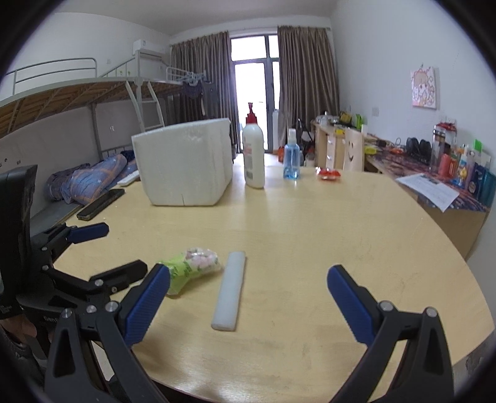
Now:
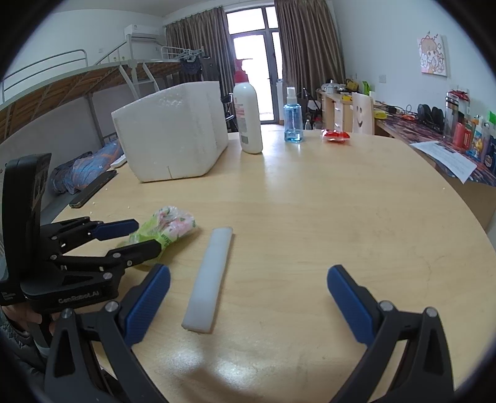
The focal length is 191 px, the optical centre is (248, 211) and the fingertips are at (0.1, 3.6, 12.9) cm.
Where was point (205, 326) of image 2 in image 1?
[230, 325]
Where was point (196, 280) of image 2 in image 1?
[220, 291]
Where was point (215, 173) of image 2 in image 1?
[224, 204]
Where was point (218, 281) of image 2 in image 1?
[237, 293]
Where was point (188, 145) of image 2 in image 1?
[203, 177]
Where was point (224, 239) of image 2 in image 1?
[239, 261]
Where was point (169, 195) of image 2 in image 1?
[182, 220]
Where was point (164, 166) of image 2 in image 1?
[178, 194]
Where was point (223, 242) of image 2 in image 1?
[239, 263]
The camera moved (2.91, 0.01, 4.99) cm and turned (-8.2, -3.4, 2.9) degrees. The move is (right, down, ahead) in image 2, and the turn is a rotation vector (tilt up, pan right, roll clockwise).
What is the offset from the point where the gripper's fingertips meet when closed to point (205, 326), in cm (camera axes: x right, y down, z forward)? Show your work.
In image 1: (230, 325)
Lens distortion: too large to triangulate
Estimated depth ≈ 11.6 cm
Right of the camera ≈ -3.1 cm
Down from the camera ≈ 8.3 cm
Offset = (right, down, depth) - fingertips = (-3.1, 8.3, 11.6) - (0.1, 3.6, 12.9) = (-3.2, 4.7, -1.3) cm
Between the fingers? no
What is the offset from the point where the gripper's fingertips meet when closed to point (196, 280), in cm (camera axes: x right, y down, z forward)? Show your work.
In image 1: (220, 291)
Lens distortion: small
With the camera's turn undone = (220, 291) rotated by (8.2, 3.4, -2.9) degrees = (236, 261)
Shift in x = 236 - 196 = 40 px
Pixels from centre = 236 - 248 = -12 px
Depth = (focal length * move right - pixels from centre * move ahead) / shift = (191 * 2.91 - (-12) * 4.99) / 40 = (555.81 - (-59.88)) / 40 = 615.69 / 40 = 15.4 cm
Right of the camera ≈ -4.5 cm
Down from the camera ≈ 6.0 cm
Offset = (right, down, depth) - fingertips = (-4.5, 6.0, 15.4) - (0.1, 3.6, 12.9) = (-4.6, 2.4, 2.5) cm
Between the fingers? no
